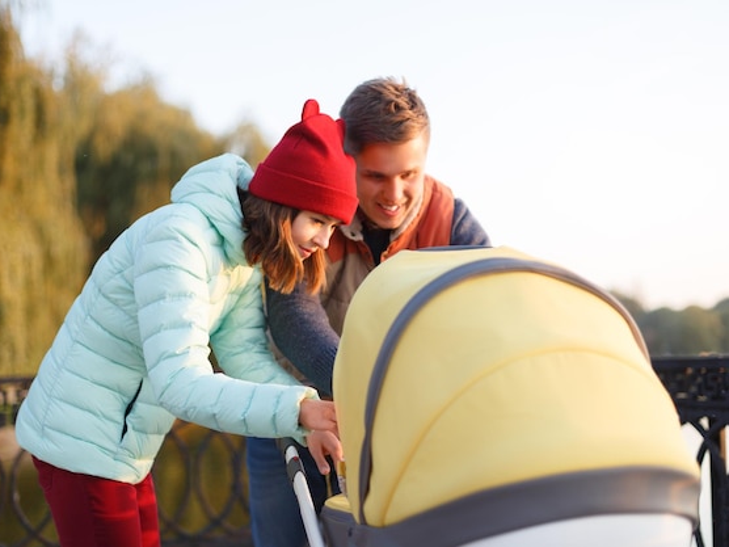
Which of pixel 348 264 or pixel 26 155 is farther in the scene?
pixel 26 155

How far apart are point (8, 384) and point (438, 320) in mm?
3793

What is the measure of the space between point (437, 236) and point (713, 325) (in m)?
6.05

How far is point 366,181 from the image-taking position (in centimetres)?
242

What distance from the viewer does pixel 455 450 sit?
1455 millimetres

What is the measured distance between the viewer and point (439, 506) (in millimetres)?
1438

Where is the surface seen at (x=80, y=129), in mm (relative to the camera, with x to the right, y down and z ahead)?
(-2883, -1465, 9849)

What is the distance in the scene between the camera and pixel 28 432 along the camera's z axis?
7.38 ft

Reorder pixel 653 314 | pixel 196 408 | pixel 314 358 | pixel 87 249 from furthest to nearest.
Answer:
pixel 87 249 → pixel 653 314 → pixel 314 358 → pixel 196 408

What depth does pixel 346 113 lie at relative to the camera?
2470 millimetres

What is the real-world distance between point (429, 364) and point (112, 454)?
0.98 metres

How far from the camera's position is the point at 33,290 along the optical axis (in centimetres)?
849

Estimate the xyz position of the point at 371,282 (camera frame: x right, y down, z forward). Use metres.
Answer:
(0.01, 0.02, 1.73)

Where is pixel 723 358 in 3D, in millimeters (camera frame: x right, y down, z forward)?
(1267, 301, 3468)

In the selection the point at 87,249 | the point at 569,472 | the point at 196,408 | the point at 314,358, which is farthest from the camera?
the point at 87,249

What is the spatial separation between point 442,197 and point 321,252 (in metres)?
0.40

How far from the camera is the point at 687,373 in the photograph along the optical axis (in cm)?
365

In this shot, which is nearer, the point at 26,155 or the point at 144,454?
the point at 144,454

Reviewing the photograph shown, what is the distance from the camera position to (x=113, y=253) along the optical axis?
7.13ft

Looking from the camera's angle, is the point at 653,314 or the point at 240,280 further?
the point at 653,314

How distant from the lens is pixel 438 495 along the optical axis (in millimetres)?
1443

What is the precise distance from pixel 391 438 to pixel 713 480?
2448mm

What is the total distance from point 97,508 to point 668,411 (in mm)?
1298
